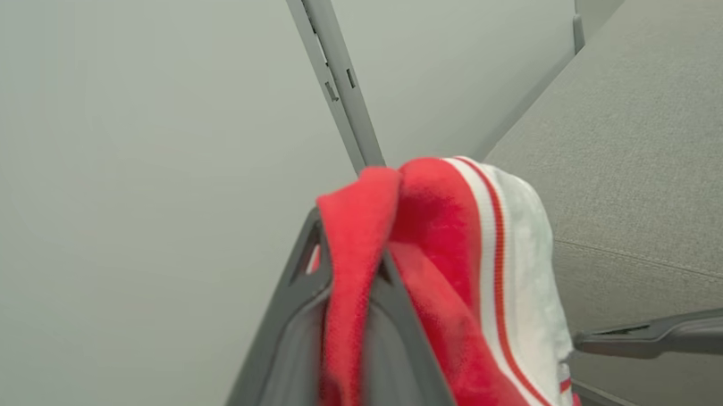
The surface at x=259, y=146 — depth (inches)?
26.7 inches.
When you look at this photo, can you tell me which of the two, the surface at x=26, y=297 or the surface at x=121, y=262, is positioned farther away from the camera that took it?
The surface at x=121, y=262.
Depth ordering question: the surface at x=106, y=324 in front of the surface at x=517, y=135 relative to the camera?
Yes.
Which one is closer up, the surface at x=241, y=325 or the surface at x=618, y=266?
The surface at x=618, y=266.
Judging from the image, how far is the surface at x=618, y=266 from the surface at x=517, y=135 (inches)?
11.5 inches.
